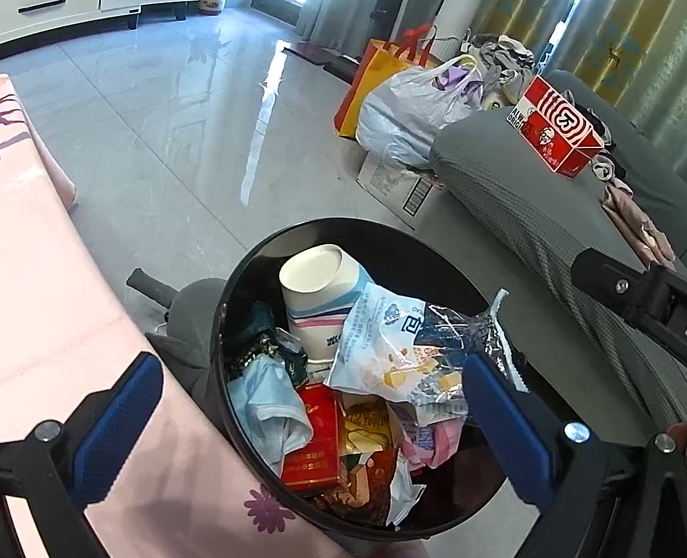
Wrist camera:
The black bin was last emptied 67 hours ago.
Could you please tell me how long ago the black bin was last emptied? 67 hours ago
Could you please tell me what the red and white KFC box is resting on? The grey sofa
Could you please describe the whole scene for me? The photo shows a room with a shiny grey tiled floor, where a black bin holding a cup and various wrappers stands between a pink-covered surface and a grey sofa. Bags and a cardboard box sit near the far end of the sofa, with curtains behind. Dark gripper parts with blue pads are visible at the left and right edges.
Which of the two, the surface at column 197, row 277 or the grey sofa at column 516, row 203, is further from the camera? surface at column 197, row 277
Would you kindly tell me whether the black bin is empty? No, it isn't empty.
